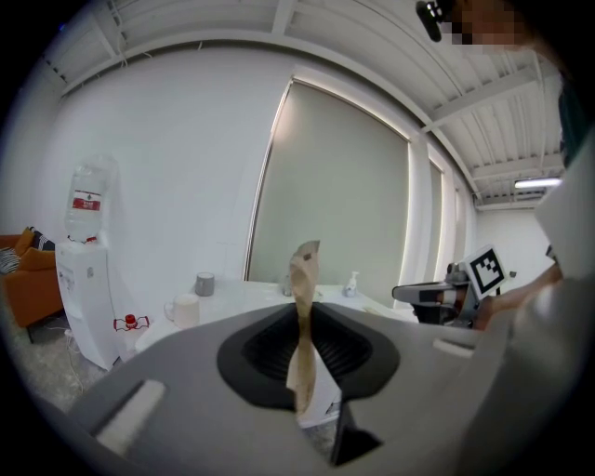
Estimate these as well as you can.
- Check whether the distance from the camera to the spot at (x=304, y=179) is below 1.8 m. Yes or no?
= Yes
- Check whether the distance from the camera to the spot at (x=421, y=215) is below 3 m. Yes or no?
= Yes
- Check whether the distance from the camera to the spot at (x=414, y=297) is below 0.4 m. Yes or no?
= Yes
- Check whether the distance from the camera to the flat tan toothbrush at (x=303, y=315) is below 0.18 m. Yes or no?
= Yes
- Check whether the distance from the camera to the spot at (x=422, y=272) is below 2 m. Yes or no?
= Yes
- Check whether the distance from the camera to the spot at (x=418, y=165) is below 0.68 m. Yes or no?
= No
